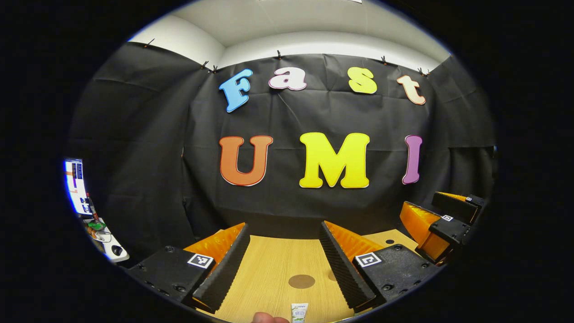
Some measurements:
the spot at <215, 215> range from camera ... 27.3 inches
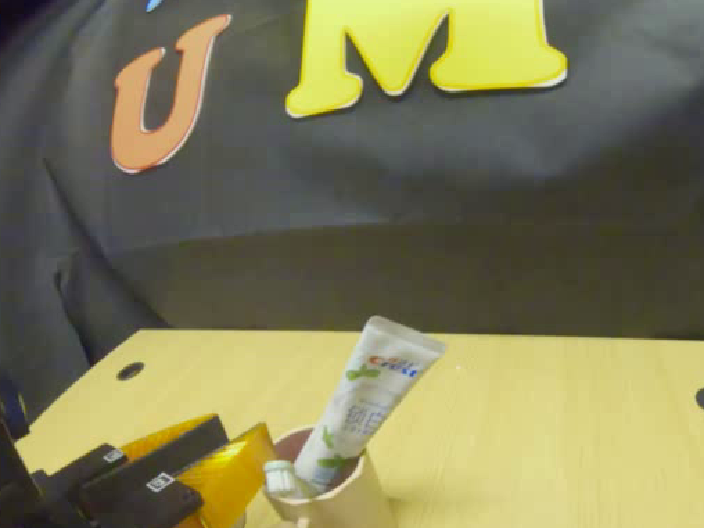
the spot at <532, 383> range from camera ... 16.1 inches
